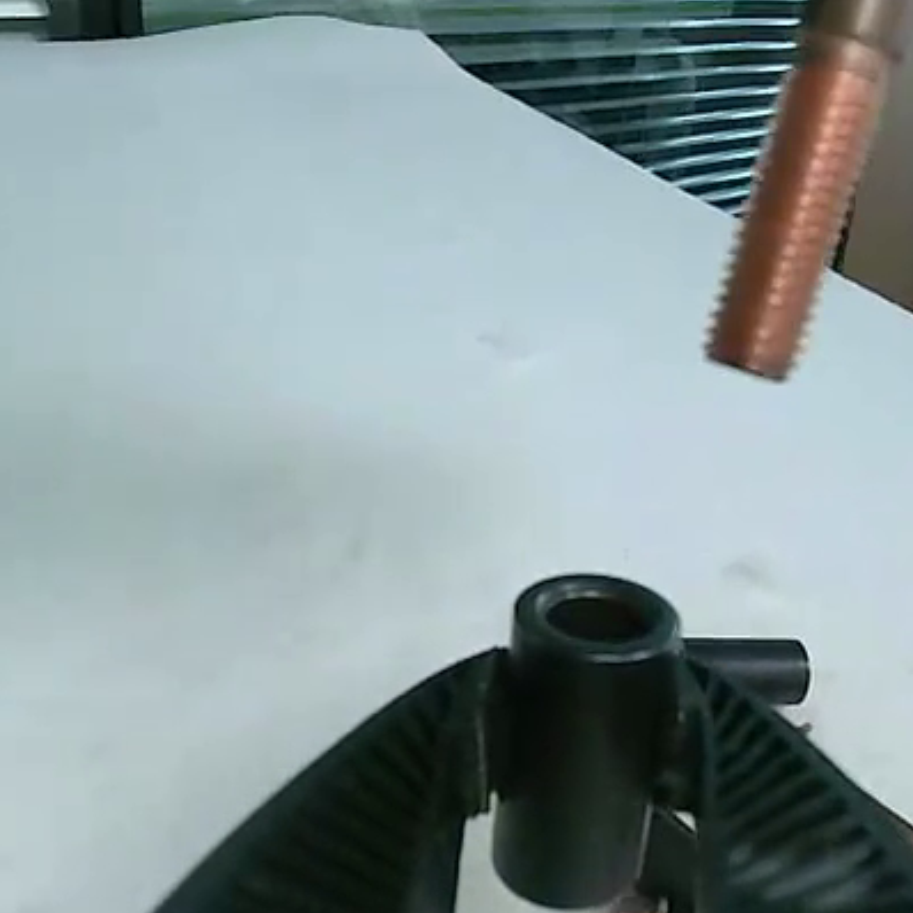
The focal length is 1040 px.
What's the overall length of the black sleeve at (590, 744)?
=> 4 cm
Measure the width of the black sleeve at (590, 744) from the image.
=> 2 cm
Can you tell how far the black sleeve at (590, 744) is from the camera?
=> 11 cm
